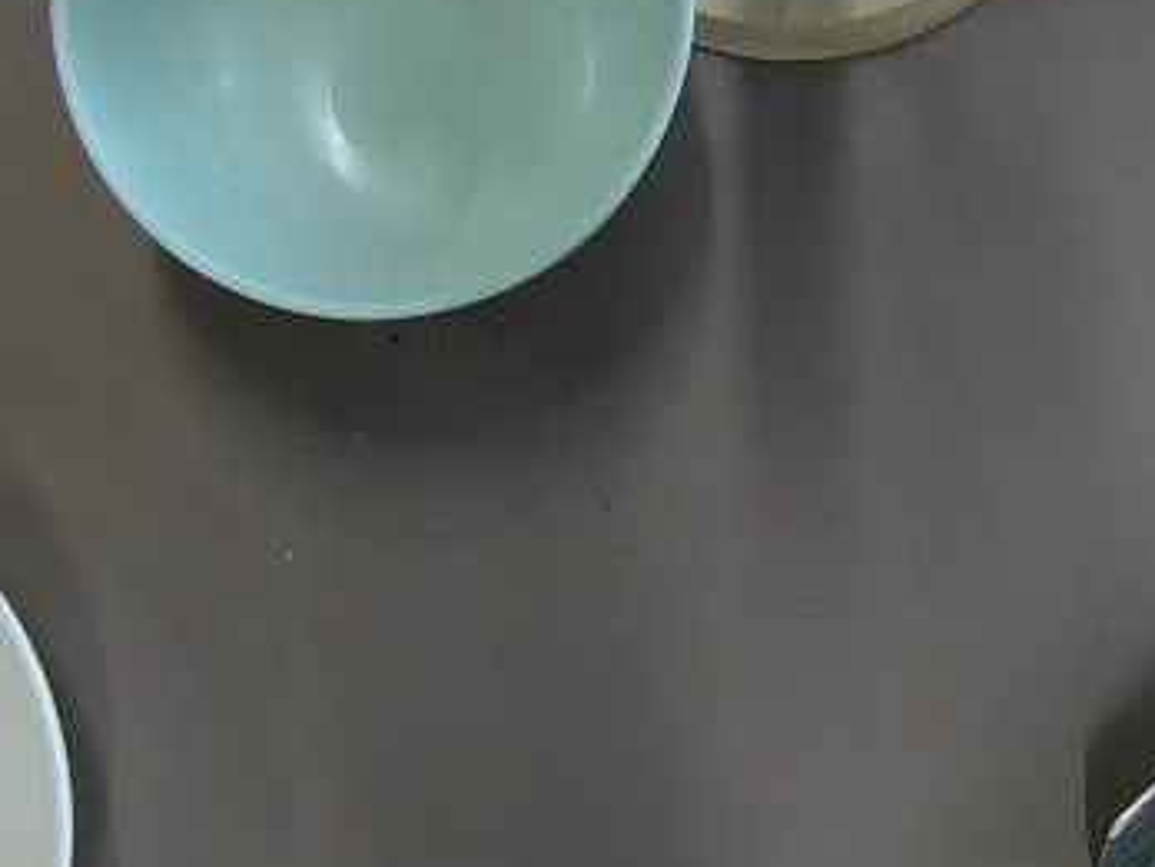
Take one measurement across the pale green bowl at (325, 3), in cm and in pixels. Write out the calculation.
Actual size ≈ 13.3 cm
Endpoints: (54, 3), (692, 3)
Apparent size = 692 - 54 = 638 px
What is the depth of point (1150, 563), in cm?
36.8
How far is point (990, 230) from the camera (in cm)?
37.1
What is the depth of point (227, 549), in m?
0.372
